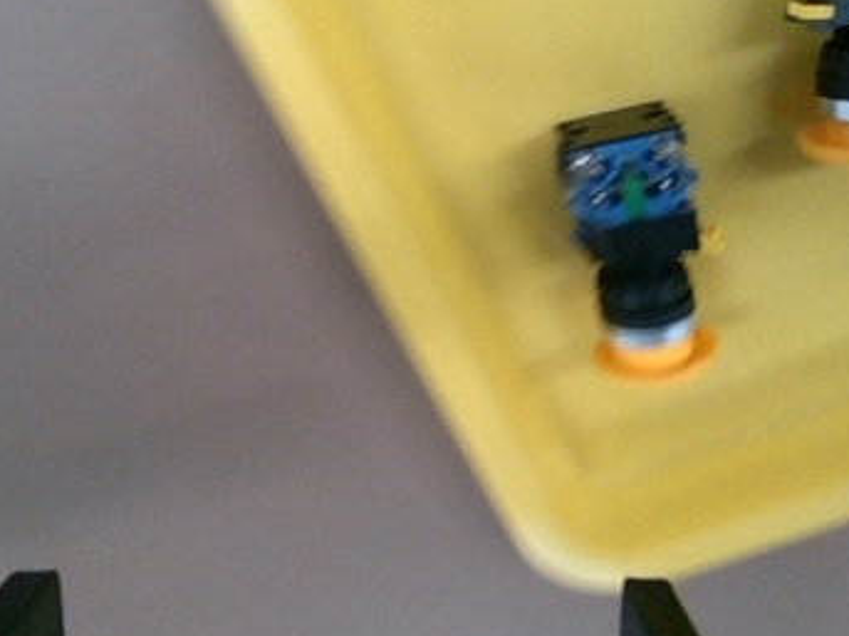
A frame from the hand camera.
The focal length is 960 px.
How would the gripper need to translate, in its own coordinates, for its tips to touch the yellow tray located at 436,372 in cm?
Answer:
1.8 to the right, then 0.9 up, then 12.8 forward
